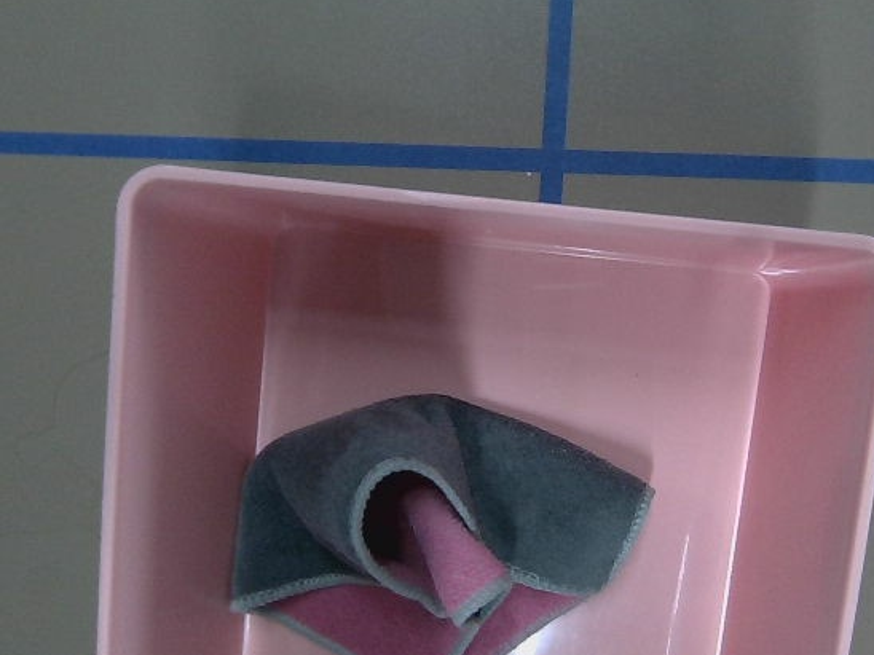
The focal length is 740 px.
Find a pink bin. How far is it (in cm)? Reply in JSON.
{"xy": [707, 354], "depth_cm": 32.6}
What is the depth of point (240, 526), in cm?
33.3
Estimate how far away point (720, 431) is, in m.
0.329
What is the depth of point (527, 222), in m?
0.244
